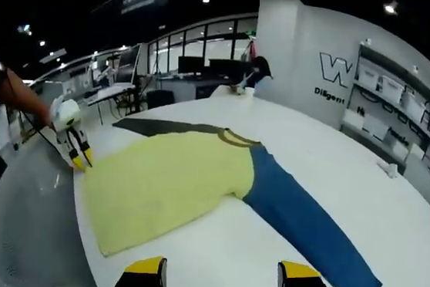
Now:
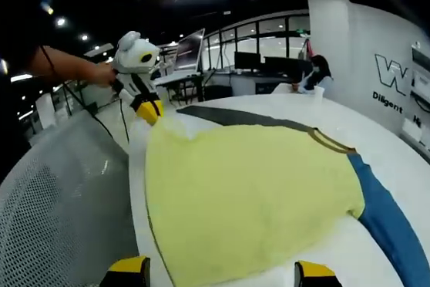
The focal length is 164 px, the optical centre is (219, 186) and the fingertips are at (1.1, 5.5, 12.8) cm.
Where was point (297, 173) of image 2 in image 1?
[193, 169]
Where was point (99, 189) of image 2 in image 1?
[53, 197]
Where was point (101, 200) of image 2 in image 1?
[55, 205]
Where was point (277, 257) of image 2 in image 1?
[164, 229]
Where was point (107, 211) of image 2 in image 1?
[60, 212]
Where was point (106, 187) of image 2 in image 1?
[58, 195]
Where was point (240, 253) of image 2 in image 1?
[140, 228]
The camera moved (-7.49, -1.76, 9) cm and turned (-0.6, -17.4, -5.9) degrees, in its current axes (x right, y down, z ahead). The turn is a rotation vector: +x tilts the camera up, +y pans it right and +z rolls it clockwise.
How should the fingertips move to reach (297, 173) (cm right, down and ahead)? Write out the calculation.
Same point in image 1: (193, 169)
Lens distortion: too large to triangulate
Depth by eye ≈ 24.4 cm
Right of the camera ≈ 12.7 cm
Down from the camera ≈ -2.2 cm
Offset = (right, down, depth) − fingertips = (12.7, -2.2, 24.4) − (1.1, 5.5, 12.8) = (11.6, -7.7, 11.6) cm
Is that point where the fingertips would close? no
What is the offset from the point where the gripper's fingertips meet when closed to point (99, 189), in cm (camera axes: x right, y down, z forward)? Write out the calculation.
Same point in image 1: (53, 197)
Lens distortion: too large to triangulate
Depth by eye ≈ 19.6 cm
Right of the camera ≈ -18.1 cm
Down from the camera ≈ 0.4 cm
Offset = (right, down, depth) − fingertips = (-18.1, 0.4, 19.6) − (1.1, 5.5, 12.8) = (-19.2, -5.1, 6.8) cm
Is that point where the fingertips would close? no
